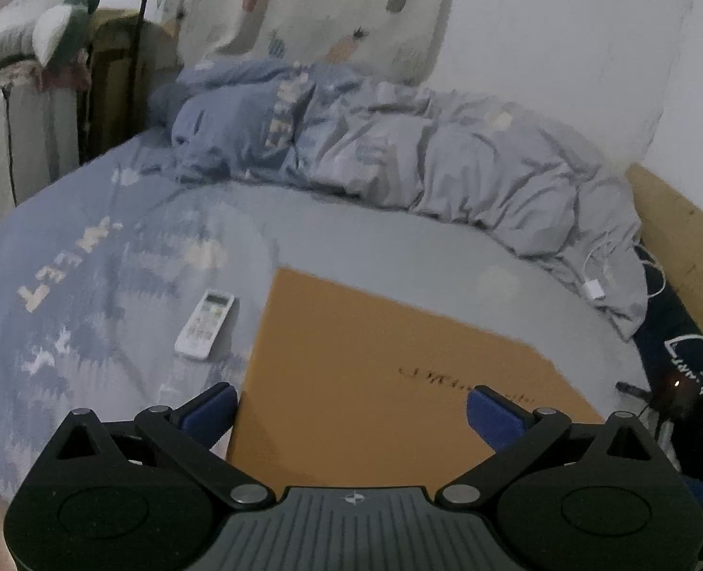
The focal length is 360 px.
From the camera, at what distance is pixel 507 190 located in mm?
914

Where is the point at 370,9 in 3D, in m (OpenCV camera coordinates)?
(0.064, -1.020, 1.025)

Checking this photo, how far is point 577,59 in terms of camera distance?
99.0cm

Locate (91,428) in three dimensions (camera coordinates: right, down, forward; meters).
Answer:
(-0.068, 0.036, 0.069)

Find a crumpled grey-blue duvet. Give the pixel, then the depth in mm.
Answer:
(393, 145), 861 mm

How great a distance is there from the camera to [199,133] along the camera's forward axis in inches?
31.18

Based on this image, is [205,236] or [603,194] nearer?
[205,236]

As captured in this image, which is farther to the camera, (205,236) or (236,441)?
(205,236)

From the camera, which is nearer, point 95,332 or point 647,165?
point 95,332

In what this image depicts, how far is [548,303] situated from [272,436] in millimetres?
801

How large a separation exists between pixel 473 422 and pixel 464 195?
0.876 m

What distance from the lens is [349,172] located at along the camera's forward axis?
807 millimetres

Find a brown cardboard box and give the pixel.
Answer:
(393, 370)

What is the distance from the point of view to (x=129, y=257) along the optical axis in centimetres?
52.5

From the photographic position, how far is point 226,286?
53.1 cm

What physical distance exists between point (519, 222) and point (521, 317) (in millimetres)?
344

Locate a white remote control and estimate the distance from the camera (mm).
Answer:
(205, 323), 445 mm

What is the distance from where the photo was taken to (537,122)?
0.987 meters

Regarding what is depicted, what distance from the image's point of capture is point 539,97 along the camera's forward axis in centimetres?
112.1

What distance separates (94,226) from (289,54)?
100.9 centimetres
